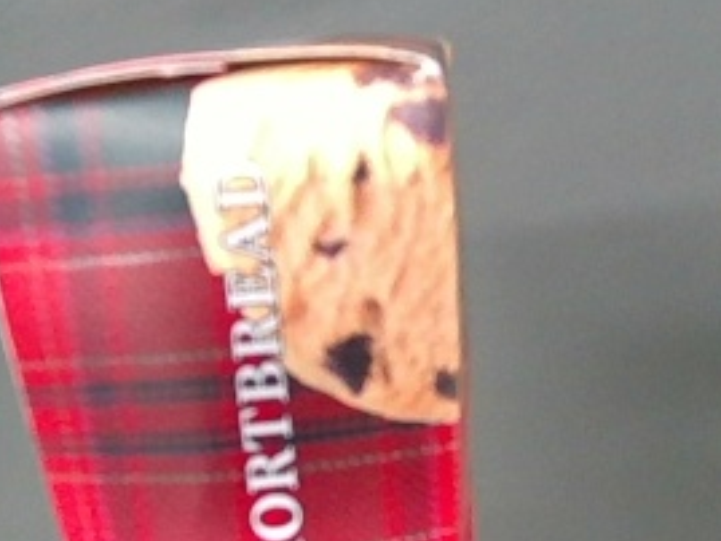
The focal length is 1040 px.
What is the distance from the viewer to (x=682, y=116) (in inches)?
14.70

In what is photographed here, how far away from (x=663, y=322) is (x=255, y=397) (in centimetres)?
33.1

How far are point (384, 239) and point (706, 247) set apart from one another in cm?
32.5

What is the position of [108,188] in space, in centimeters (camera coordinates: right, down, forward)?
(-1.9, -0.6, 7.9)

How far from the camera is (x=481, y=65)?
0.38 meters

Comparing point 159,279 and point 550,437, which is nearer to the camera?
point 159,279

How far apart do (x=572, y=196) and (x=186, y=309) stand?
31.8 cm

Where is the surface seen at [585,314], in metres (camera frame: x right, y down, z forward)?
(0.086, 0.017, 0.392)

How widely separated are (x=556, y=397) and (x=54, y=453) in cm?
32.9

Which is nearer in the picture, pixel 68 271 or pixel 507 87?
pixel 68 271

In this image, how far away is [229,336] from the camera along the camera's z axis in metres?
0.08

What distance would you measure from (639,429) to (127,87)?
1.161 ft

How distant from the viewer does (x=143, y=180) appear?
0.258 feet

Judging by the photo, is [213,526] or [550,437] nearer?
[213,526]

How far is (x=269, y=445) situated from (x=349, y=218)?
0.02 m

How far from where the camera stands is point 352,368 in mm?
84

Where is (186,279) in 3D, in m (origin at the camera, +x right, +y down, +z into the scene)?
(-0.013, 0.001, 0.080)

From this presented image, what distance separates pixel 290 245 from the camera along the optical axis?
8.0 centimetres

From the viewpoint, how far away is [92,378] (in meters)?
0.09

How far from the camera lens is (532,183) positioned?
0.38 metres

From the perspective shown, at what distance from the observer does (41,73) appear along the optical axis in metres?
0.39
